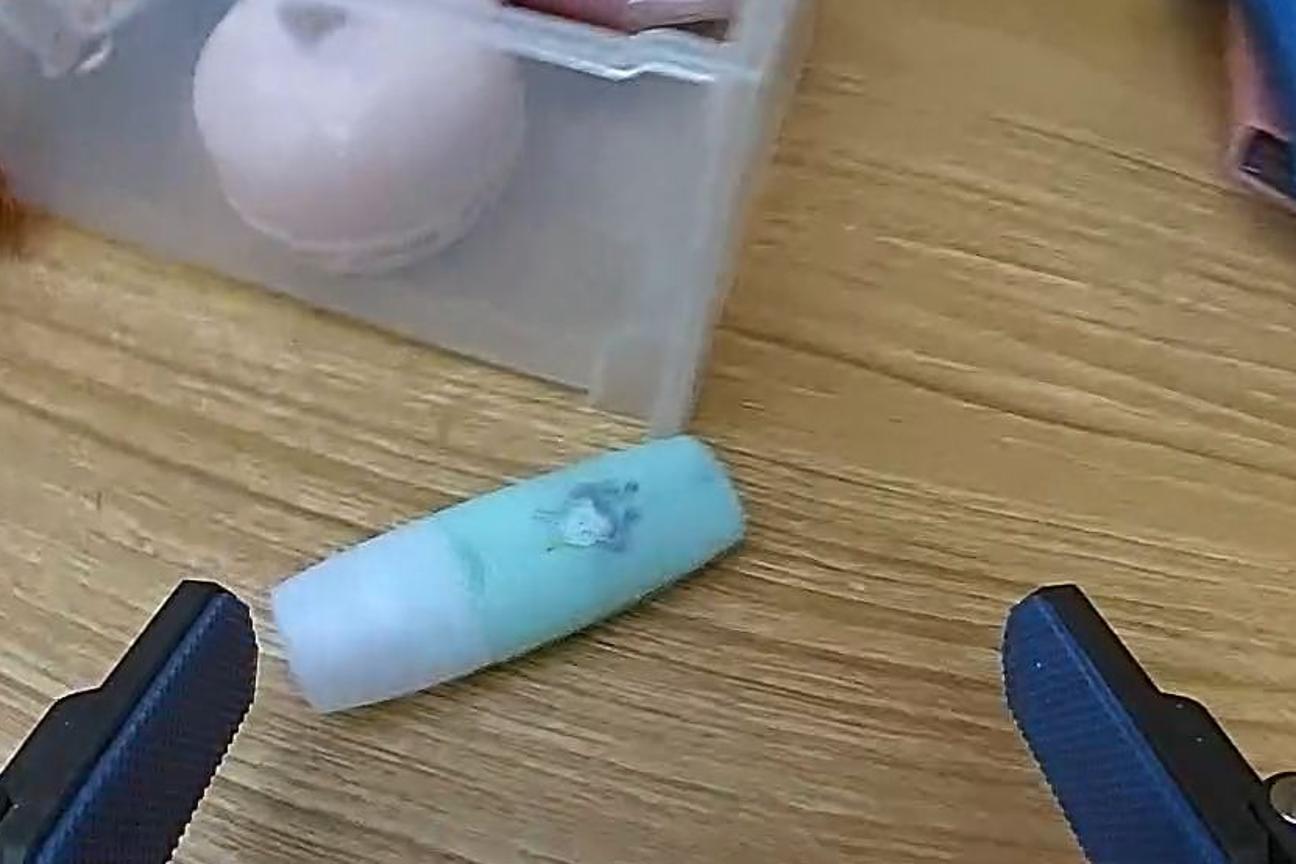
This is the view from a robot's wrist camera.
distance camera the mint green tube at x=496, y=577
around 13.2 cm

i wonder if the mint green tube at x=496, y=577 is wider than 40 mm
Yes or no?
no

